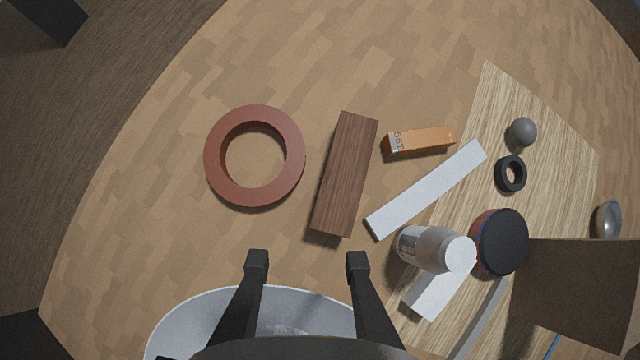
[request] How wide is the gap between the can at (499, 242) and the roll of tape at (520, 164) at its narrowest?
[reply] 0.026 metres.
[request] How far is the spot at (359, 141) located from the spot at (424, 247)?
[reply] 0.120 metres.
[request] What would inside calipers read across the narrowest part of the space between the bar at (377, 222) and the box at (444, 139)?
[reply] 0.010 metres.
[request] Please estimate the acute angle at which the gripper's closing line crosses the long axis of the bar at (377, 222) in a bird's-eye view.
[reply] 33 degrees.
